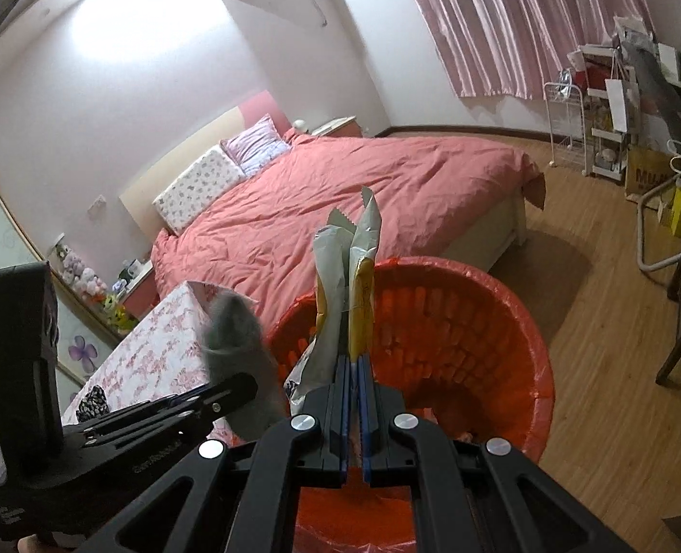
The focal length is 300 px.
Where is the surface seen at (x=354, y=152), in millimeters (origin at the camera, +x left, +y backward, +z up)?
(-68, -1436, 640)

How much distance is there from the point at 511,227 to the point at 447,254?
47.7 centimetres

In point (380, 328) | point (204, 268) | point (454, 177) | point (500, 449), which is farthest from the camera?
point (204, 268)

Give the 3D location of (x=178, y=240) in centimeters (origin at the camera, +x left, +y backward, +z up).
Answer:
(106.9, -174.3, 24.4)

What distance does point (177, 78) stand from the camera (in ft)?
5.627

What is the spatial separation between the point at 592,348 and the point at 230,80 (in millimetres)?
2864

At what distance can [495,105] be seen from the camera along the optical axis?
73.54 inches

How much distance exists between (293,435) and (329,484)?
0.017 m

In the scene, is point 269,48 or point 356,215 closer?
point 356,215

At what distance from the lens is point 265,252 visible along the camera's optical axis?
103.4 cm

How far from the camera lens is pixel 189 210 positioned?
189.7 centimetres

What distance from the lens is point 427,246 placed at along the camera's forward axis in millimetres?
749

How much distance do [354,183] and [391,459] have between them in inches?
45.50

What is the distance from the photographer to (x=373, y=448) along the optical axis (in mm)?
70

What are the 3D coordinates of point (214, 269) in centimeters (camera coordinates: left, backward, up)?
(50.5, -111.5, 3.1)

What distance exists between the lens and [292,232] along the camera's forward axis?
1058mm

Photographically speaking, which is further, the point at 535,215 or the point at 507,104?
the point at 507,104

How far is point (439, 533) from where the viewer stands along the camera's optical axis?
0.038 m

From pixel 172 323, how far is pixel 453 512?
47.7 centimetres

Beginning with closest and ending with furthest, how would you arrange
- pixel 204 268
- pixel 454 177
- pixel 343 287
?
pixel 343 287 → pixel 454 177 → pixel 204 268

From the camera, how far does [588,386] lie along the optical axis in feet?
2.014

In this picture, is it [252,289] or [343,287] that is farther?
[252,289]

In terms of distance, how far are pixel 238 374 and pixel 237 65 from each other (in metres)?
2.696
